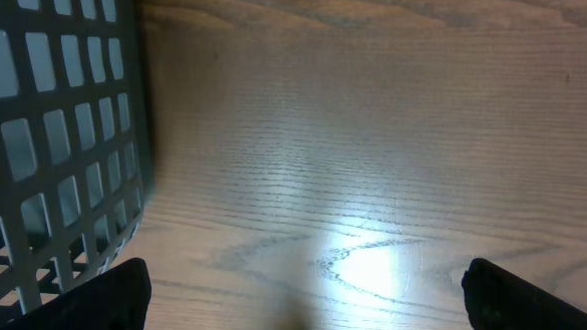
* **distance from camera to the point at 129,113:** 24.2 centimeters
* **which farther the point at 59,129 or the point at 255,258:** the point at 255,258
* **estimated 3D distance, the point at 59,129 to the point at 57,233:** 5.2 centimeters
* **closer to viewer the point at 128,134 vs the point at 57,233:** the point at 57,233
